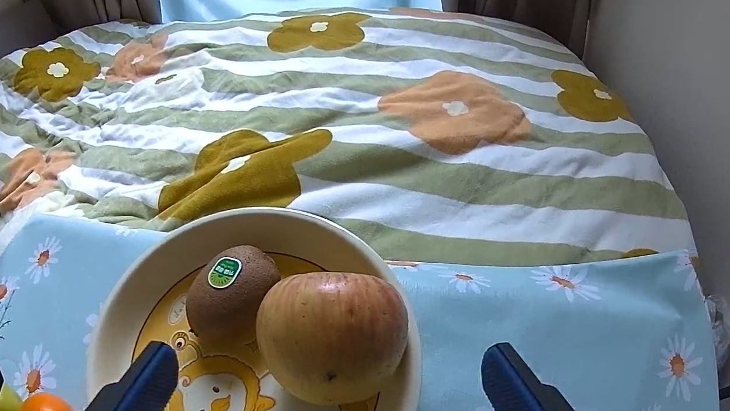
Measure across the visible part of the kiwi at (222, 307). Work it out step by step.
True span ≈ 6.6 cm
Opposite edges: (205, 344), (253, 246)
Span in pixels = √((253 - 205)² + (344 - 246)²) = 109 px
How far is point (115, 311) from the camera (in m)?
0.205
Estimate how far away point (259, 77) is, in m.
0.738
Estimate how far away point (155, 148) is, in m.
0.650
